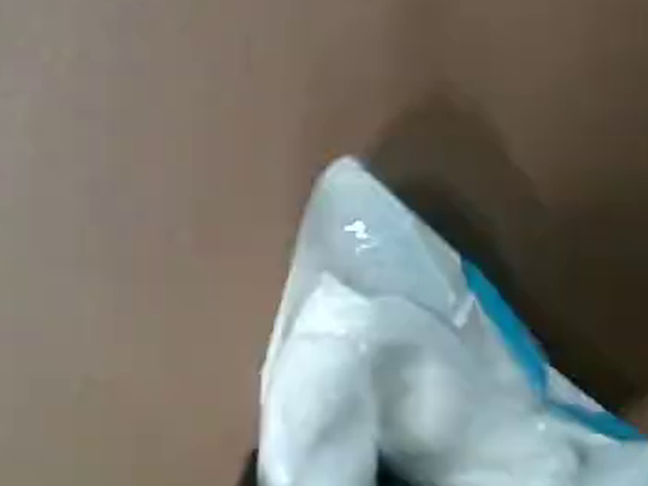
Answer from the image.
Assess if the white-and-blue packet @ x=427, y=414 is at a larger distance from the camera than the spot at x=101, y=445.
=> no
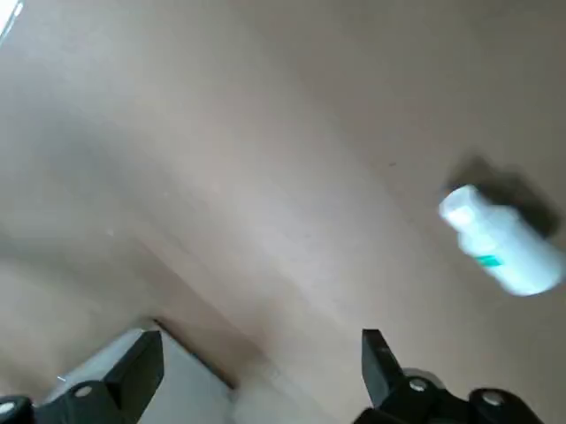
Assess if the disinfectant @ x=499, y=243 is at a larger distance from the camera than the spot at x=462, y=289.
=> no
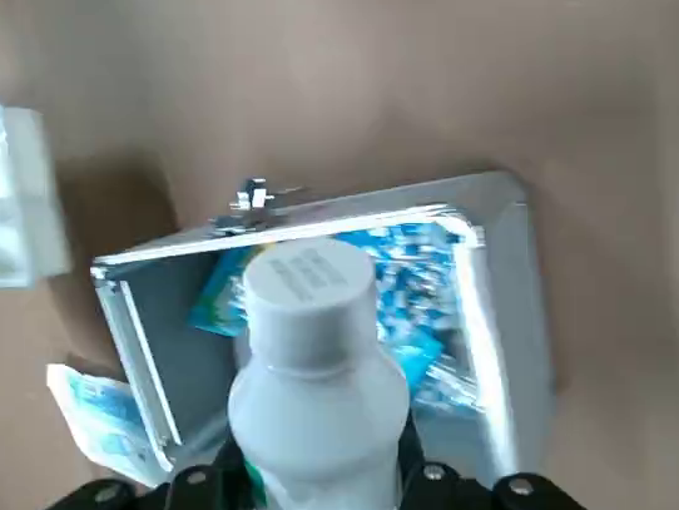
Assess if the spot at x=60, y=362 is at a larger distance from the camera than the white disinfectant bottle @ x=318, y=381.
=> yes
